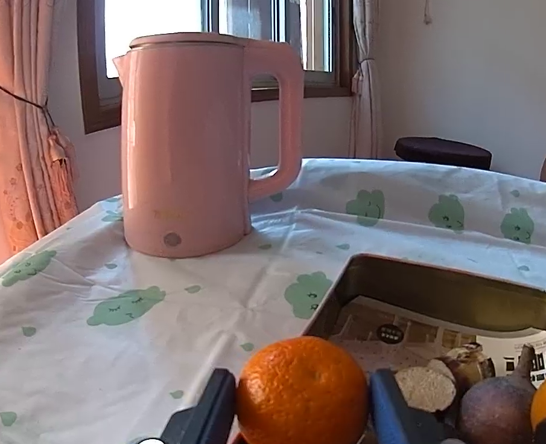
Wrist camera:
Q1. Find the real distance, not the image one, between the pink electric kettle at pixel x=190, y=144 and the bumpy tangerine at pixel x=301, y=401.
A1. I get 0.9 ft.

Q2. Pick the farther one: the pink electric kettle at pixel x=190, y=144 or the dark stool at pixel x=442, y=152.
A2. It's the dark stool.

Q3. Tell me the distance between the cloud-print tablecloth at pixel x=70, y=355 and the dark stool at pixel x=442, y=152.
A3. Estimated: 6.7 ft.

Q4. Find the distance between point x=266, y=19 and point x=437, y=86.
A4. Roughly 4.2 ft.

